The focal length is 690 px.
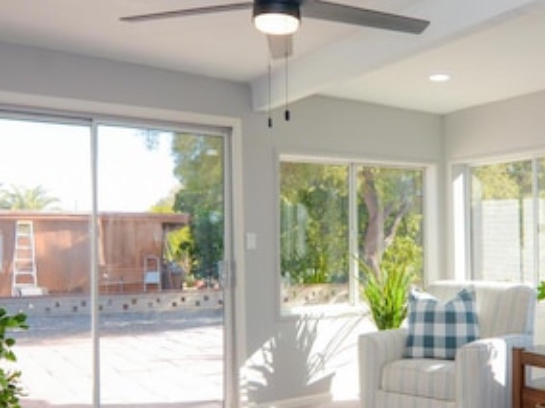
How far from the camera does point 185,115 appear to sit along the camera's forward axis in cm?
480

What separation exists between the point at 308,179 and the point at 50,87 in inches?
76.7

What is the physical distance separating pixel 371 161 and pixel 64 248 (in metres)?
2.45

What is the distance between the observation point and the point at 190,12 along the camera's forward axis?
8.55 feet

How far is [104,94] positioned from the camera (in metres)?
4.48

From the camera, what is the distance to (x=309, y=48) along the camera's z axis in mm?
4213

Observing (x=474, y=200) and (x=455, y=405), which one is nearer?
(x=455, y=405)

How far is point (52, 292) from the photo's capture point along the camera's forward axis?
441 cm

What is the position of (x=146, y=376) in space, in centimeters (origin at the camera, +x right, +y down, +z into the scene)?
(-82, 115, 467)

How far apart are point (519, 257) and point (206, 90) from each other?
2.75m

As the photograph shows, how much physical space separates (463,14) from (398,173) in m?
2.79

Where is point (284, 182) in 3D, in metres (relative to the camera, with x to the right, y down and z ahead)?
(0.11, -0.16, 5.25)

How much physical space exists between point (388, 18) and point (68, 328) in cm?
290

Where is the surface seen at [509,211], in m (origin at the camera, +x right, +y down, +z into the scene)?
(1.94, 0.06, 5.43)

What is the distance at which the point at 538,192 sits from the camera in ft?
16.9

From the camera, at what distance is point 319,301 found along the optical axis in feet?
17.5

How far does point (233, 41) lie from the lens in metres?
4.00

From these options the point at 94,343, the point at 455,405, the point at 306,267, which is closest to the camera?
the point at 455,405

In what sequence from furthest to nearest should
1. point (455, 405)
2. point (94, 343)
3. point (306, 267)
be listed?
1. point (306, 267)
2. point (94, 343)
3. point (455, 405)

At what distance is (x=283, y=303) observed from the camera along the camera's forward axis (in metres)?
5.17

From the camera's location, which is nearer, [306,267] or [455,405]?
[455,405]

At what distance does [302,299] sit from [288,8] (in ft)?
10.3

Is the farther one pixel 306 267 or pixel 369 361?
pixel 306 267
